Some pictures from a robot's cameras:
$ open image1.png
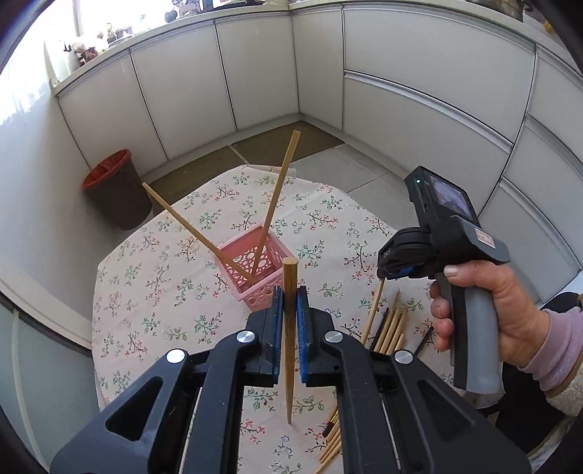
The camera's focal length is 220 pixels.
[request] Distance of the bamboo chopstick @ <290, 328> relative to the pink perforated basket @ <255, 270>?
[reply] 17.4cm.
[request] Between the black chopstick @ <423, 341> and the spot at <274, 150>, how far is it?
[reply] 105.7cm.
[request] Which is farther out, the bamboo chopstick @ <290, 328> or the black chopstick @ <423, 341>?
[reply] The black chopstick.
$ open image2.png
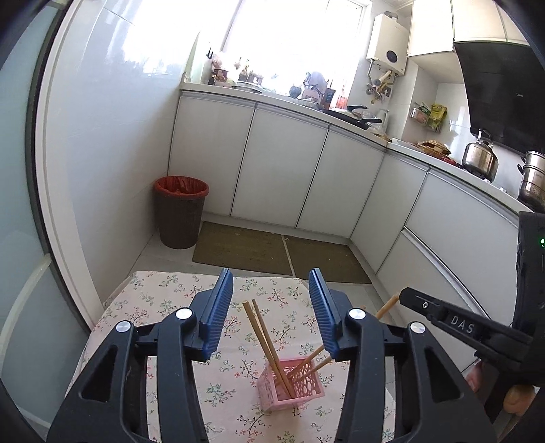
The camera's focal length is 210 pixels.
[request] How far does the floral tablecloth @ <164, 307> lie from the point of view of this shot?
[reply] 39.2cm.
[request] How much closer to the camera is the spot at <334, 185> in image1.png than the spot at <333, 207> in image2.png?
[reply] 37.4cm.
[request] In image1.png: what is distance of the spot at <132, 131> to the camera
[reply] 77.7cm.
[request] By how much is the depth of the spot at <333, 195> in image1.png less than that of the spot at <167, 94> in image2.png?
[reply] 25.4cm.
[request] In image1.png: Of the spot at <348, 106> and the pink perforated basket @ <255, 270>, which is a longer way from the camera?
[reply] The spot at <348, 106>.
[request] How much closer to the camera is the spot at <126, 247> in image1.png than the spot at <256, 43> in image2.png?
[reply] 81.7cm.
